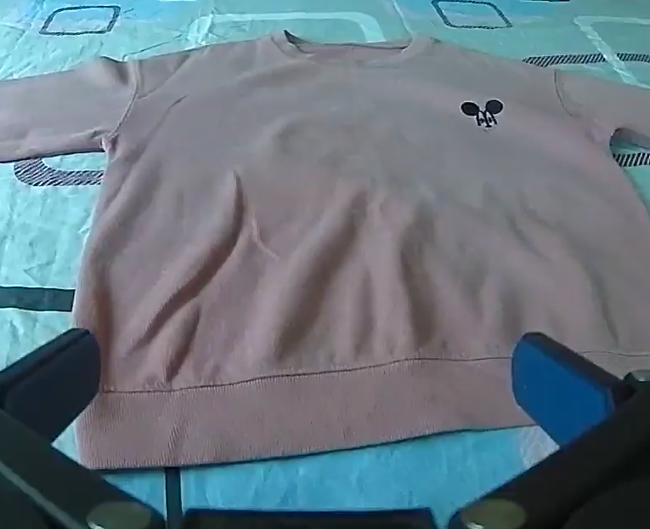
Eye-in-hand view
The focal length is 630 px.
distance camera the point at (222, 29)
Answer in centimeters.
Roughly 79.0cm

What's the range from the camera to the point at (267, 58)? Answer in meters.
Roughly 0.719m

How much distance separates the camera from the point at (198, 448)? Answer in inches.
Roughly 14.1in

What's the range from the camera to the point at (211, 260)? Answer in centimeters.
Roughly 47.1cm

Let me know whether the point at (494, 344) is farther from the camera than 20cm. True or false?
True

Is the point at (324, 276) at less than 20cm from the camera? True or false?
False

